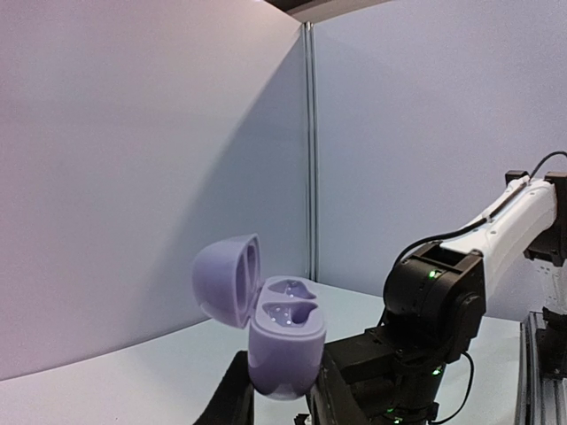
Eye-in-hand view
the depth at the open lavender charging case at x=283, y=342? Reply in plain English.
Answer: 0.068 m from the camera.
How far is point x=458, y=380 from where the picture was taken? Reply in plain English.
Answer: 0.420 m from the camera.
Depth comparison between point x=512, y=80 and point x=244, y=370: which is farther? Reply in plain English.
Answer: The more distant is point x=512, y=80.
